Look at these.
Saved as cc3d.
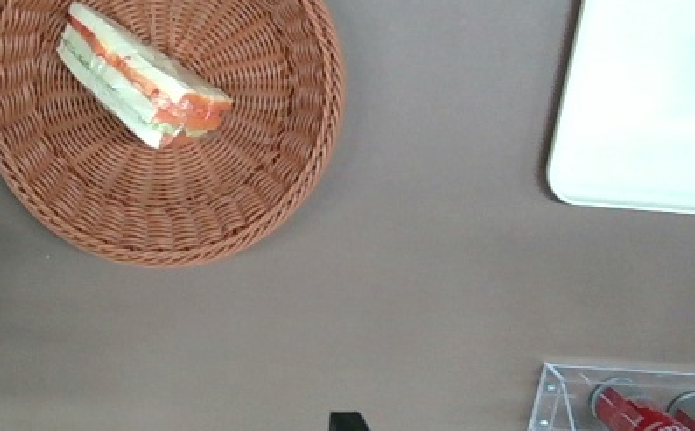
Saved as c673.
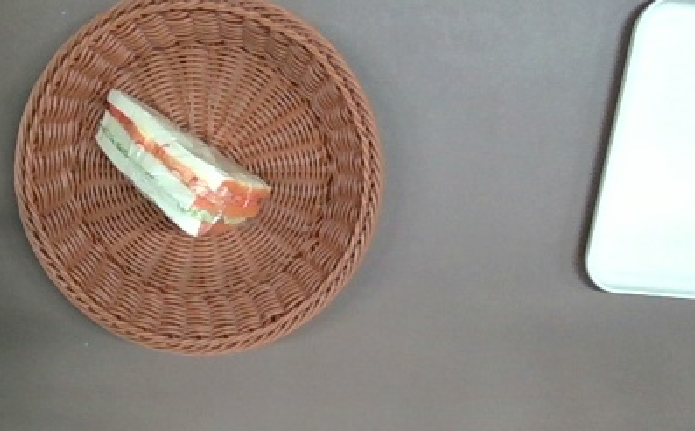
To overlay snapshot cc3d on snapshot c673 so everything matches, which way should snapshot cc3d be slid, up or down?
down
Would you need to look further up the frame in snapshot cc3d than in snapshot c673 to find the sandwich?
yes
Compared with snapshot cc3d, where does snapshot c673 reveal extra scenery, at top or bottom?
top
